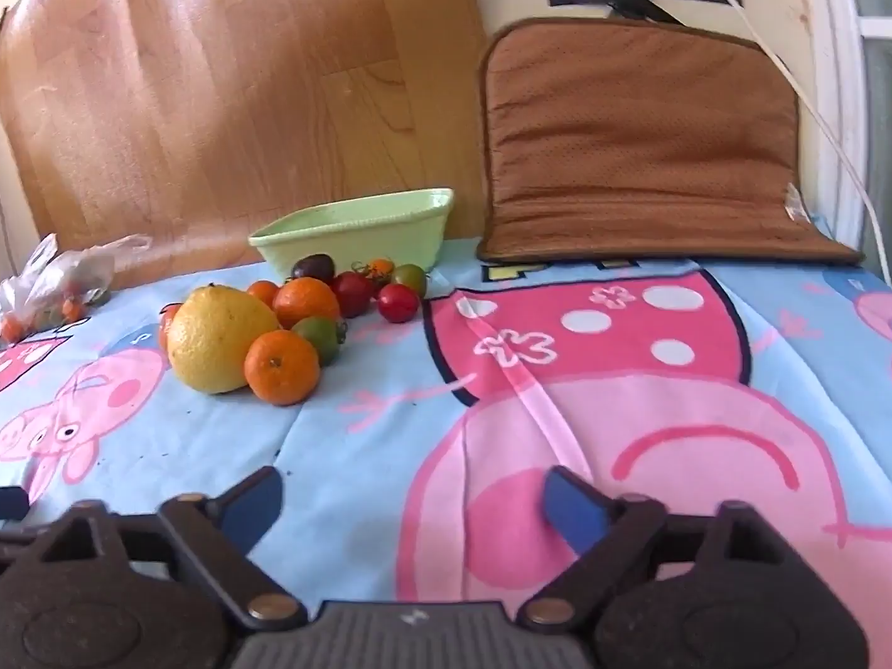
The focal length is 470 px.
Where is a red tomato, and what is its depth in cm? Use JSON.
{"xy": [396, 300], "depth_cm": 28.8}
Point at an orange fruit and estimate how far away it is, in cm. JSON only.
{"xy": [281, 363], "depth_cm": 22.0}
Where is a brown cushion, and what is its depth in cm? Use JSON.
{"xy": [633, 139], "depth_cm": 39.9}
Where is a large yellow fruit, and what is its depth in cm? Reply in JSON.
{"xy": [214, 329], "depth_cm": 22.7}
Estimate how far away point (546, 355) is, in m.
0.229
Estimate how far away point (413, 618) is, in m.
0.055
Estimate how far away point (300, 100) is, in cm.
44.5
